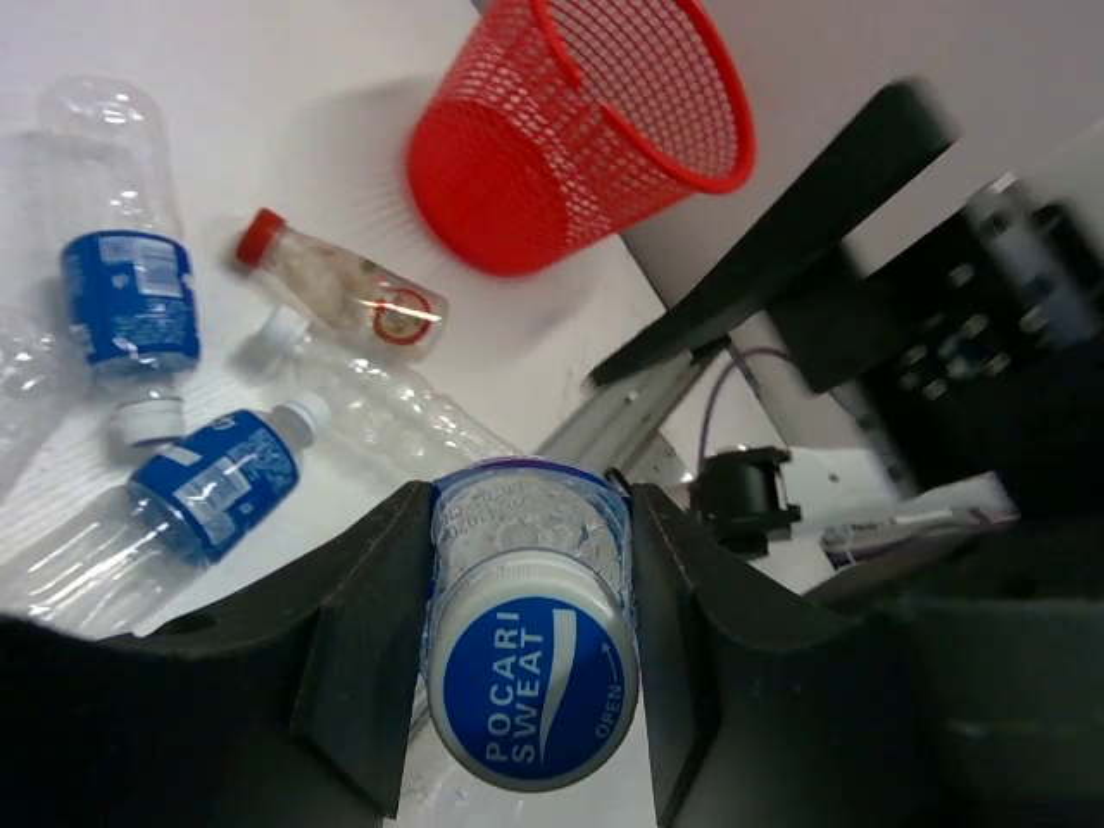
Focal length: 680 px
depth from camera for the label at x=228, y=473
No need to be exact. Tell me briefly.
The label at x=228, y=473 sits 14 inches from the camera.
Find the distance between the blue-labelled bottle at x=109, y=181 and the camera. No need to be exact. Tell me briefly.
The distance between the lens and the blue-labelled bottle at x=109, y=181 is 16 inches.
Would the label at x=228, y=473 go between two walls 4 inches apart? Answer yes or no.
Yes
